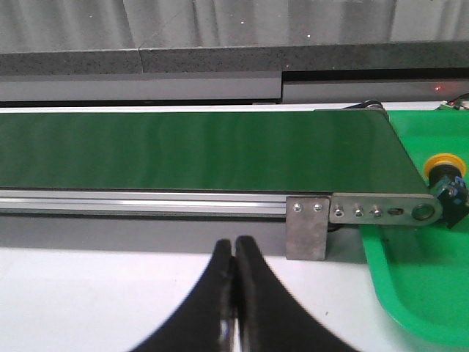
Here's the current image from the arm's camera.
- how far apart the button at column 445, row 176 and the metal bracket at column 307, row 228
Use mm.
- approximately 147 millimetres
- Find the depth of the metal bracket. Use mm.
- approximately 300 millimetres
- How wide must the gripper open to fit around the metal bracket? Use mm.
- approximately 34 millimetres
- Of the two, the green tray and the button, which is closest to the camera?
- the green tray
